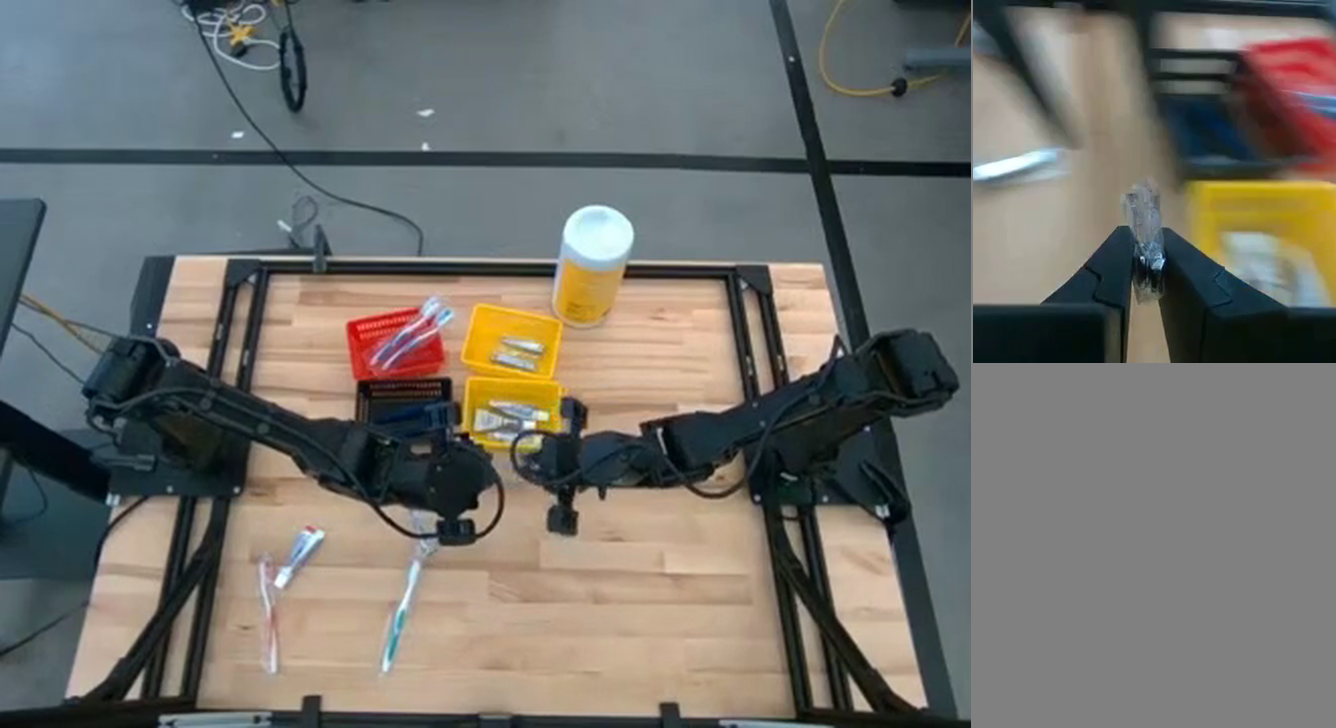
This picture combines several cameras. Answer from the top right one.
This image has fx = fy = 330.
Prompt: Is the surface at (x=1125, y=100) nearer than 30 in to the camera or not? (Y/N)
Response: Y

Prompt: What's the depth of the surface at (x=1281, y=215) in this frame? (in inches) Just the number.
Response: 10.3

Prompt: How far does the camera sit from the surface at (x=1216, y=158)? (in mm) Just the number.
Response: 315

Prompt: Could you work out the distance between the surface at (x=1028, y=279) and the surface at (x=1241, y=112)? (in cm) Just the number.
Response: 26.2

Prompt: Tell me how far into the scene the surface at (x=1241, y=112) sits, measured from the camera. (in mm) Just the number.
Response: 352

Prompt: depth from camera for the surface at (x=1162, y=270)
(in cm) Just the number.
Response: 8.6

